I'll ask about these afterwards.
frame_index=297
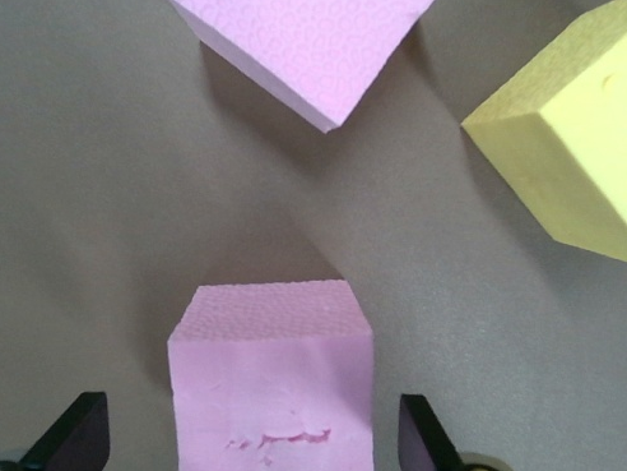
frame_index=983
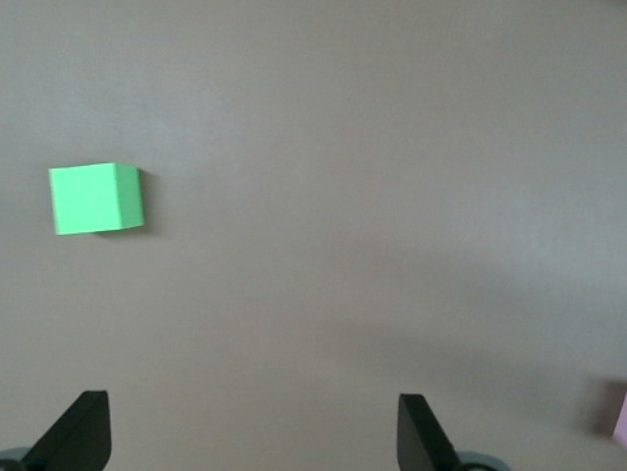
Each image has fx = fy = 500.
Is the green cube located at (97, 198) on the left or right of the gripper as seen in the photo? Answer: left
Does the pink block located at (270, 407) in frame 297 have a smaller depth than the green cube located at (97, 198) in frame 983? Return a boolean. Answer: true
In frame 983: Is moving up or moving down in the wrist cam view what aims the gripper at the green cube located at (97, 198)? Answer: up
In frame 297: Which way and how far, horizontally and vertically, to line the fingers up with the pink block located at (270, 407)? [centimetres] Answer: right by 0.6cm / up by 1.3cm
